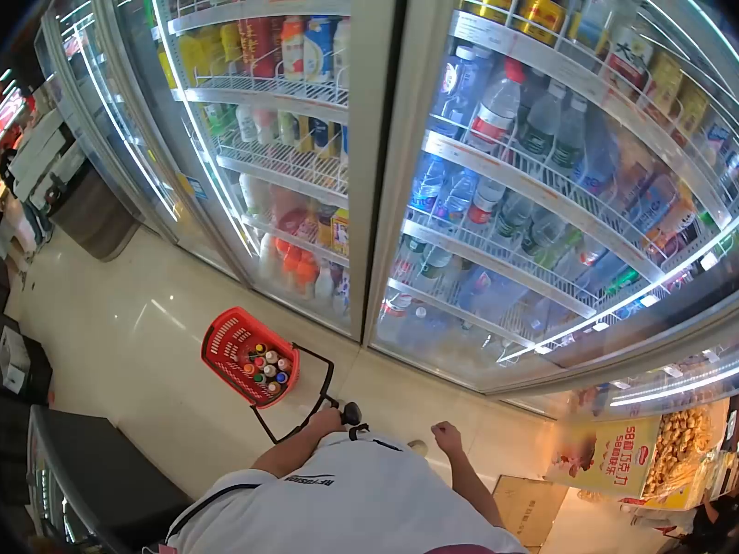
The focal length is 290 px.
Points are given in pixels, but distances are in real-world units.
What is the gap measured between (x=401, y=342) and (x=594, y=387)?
3.783 ft

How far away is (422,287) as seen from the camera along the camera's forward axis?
104.8 centimetres

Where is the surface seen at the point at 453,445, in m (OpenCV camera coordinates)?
(0.215, 0.433, 0.613)

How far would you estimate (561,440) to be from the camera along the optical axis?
1233 millimetres

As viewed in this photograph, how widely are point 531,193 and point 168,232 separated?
1946 millimetres

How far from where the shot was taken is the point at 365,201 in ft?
1.498

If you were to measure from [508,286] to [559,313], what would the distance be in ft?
0.726

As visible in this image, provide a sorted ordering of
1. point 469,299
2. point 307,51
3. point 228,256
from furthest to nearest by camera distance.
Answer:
1. point 228,256
2. point 469,299
3. point 307,51

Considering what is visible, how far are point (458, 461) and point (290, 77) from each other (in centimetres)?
103.5

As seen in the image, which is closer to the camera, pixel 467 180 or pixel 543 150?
pixel 543 150

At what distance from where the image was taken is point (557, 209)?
45.0cm

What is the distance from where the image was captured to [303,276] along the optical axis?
129.4 cm

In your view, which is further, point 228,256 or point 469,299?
point 228,256

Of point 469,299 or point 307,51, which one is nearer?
point 307,51

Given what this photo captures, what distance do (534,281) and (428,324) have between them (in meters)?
0.570

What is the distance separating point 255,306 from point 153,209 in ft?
3.107

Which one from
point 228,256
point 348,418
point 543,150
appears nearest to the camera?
point 543,150

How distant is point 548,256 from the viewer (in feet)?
1.952

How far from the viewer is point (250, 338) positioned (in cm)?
141.6

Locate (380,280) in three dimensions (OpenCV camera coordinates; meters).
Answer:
(0.024, 0.008, 0.619)

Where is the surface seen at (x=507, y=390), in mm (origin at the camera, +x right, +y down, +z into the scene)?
(774, 641, 1375)

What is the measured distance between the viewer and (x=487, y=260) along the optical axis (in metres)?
0.715

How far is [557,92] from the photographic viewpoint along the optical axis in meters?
0.348
